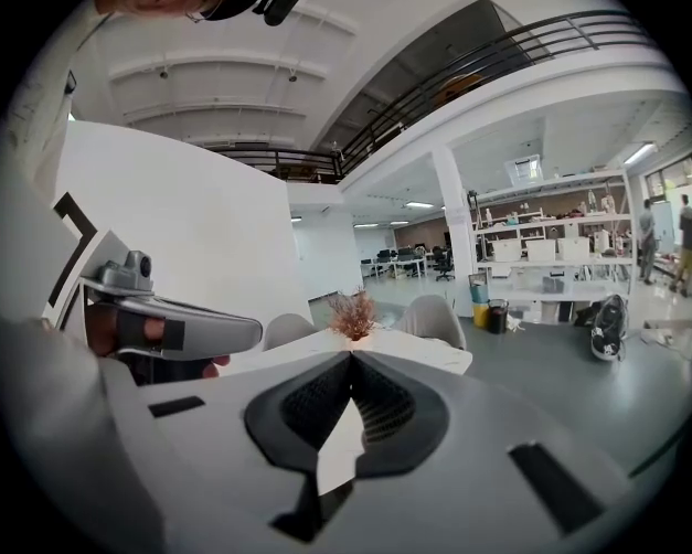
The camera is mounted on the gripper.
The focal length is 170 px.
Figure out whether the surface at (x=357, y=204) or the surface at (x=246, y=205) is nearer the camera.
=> the surface at (x=246, y=205)
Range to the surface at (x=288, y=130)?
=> approximately 4.75 m
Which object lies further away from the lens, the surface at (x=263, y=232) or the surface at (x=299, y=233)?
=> the surface at (x=299, y=233)
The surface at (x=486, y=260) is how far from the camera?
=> approximately 1.81 m
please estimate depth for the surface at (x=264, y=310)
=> approximately 1.39 m
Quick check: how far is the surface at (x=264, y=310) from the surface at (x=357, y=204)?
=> approximately 3.86 m
